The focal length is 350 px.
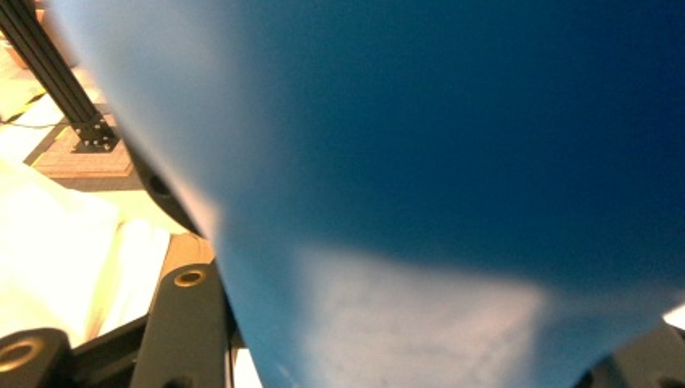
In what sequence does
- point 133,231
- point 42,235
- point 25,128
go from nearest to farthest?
point 42,235 < point 133,231 < point 25,128

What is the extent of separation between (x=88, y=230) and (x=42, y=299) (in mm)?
72

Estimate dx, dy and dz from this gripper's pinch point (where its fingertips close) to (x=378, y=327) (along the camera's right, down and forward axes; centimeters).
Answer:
(-0.2, 1.8, -4.8)

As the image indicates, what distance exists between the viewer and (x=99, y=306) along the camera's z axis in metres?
0.314

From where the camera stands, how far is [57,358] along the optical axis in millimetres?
60

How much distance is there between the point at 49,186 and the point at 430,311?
0.400 metres

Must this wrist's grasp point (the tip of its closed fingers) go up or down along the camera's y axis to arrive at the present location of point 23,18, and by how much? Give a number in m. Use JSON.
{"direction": "up", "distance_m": 0.573}

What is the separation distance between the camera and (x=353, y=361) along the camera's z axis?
0.070m

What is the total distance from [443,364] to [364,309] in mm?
19

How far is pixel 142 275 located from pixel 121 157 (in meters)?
1.222

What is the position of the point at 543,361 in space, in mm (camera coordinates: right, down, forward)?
(38, 32, 66)

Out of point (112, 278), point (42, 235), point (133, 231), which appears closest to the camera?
point (42, 235)

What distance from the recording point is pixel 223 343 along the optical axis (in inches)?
2.52

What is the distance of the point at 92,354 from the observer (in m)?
0.071

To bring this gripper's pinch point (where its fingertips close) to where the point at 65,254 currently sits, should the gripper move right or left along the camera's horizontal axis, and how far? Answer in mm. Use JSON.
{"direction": "left", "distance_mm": 248}

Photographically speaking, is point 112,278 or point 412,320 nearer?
point 412,320

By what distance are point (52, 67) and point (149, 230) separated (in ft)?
4.145

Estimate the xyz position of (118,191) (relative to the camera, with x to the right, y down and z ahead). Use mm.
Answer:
(-800, -6, 1250)

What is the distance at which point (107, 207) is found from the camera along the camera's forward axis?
0.360 meters

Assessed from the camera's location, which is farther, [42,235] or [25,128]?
[25,128]

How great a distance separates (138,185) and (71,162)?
1.126ft

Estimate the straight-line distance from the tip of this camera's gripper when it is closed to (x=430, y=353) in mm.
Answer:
52

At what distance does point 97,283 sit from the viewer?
0.316m

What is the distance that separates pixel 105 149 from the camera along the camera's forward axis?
4.600ft

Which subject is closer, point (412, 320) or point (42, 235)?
point (412, 320)

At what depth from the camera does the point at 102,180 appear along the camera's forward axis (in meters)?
1.288

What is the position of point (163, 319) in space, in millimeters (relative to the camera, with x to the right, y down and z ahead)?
(-35, 25, 68)
